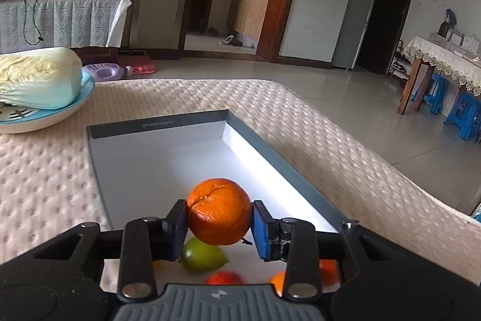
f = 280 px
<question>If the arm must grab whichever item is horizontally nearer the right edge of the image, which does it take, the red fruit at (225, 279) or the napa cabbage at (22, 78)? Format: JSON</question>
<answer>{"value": "the red fruit"}</answer>
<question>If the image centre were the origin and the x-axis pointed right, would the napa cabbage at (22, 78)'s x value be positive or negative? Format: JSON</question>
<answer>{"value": "negative"}</answer>
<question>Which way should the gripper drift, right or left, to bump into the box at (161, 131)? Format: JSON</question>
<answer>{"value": "left"}</answer>
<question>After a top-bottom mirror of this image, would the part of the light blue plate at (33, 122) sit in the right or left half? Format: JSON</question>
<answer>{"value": "left"}</answer>
